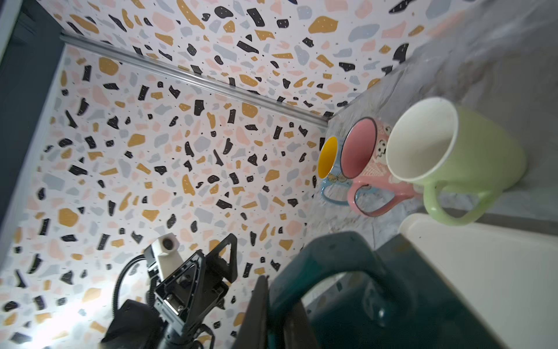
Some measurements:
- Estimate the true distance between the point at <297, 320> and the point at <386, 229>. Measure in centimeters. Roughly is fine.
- 34 cm or so.
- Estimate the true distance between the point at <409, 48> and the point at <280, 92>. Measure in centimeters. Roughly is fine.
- 39 cm or so.
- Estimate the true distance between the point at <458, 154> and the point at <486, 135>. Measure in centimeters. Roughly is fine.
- 3 cm or so.
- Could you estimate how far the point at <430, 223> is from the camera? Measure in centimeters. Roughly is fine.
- The camera is 26 cm from the point at <430, 223>.
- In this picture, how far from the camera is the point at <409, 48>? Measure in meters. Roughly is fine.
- The point at <409, 48> sits about 0.41 m away.
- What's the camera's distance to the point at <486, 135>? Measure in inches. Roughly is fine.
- The depth is 7 in.
